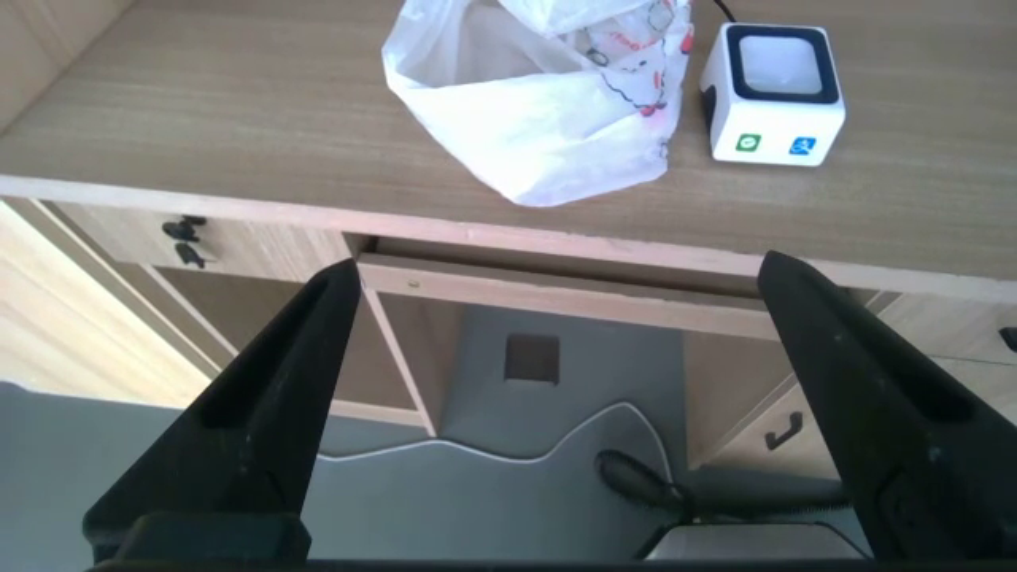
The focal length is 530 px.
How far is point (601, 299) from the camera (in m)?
0.520
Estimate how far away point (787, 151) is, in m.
0.447
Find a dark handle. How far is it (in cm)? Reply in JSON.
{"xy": [774, 442], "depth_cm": 78.1}
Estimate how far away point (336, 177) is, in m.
0.449
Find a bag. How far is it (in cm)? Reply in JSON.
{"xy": [534, 81], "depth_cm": 37.1}
